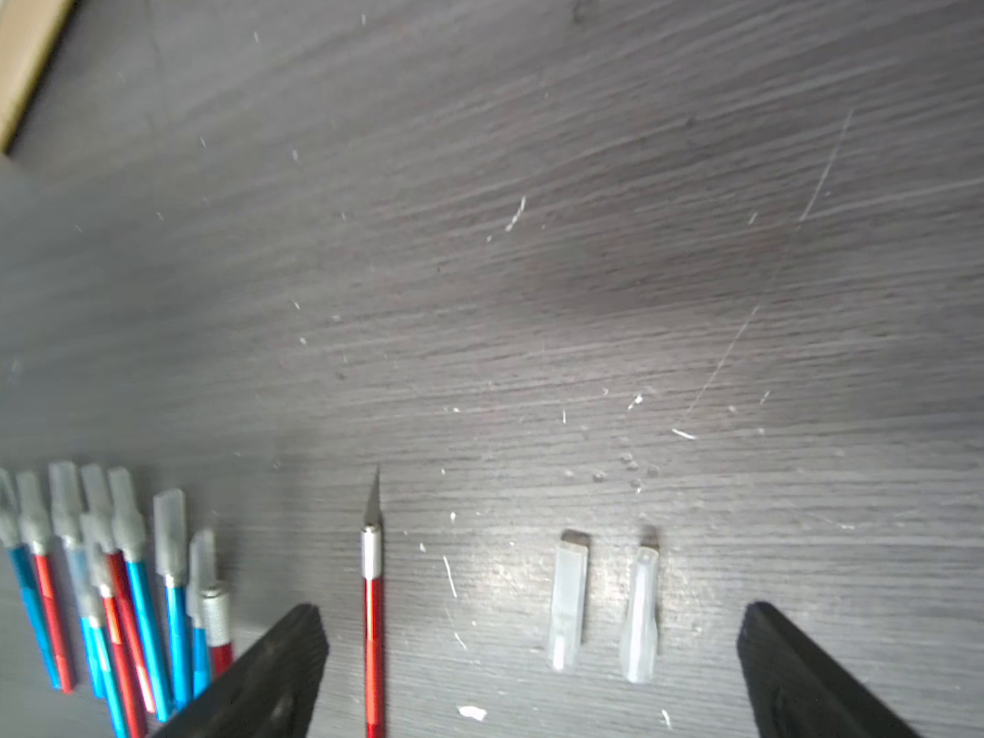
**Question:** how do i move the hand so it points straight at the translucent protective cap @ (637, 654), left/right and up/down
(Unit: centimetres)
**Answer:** Correction is 3.2 cm to the right and 6.4 cm down.

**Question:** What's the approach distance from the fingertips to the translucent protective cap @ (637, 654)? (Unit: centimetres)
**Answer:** I'd say 3.5 cm.

